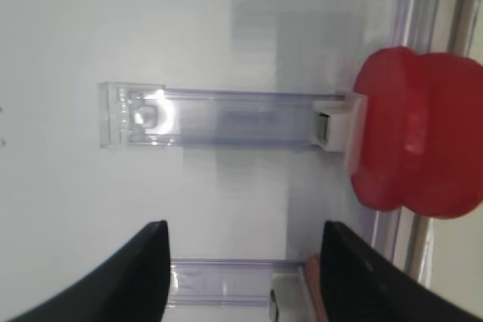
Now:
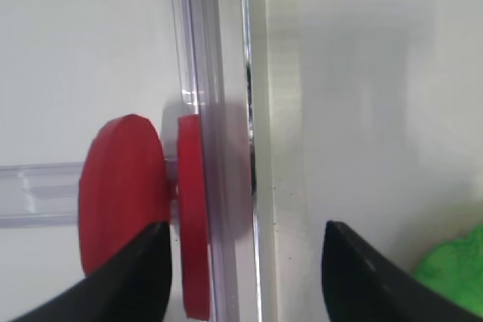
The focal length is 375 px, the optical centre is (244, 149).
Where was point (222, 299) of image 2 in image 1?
[376, 221]
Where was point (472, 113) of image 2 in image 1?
out of view
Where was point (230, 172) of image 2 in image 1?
hidden
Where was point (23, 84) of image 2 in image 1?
[239, 15]
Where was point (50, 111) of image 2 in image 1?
[260, 42]
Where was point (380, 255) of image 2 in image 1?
on the gripper
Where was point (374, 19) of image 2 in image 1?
out of view
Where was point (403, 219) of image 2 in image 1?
out of view
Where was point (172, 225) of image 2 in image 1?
[345, 155]
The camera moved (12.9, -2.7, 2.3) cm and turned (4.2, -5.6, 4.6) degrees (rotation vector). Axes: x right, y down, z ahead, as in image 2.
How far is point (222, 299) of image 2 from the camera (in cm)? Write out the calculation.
Match in image 1: (376, 221)
Lens distortion: small
Without the rotation = (376, 221) rotated by (-4.2, 5.6, -4.6) degrees = (428, 241)
Parallax in x = 428 − 222 = 206 px
Pixels from centre = 428 − 244 = 184 px
Depth = (focal length × move right − pixels from centre × move ahead) ÷ parallax = (375 × 12.9 − 184 × 2.3) ÷ 206 = (4837.5 − 423.2) ÷ 206 = 4414.3 ÷ 206 = 21.4 cm
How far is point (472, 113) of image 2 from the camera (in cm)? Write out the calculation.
Match in image 1: out of view, so can't triangulate
Depth ≈ 18.6 cm
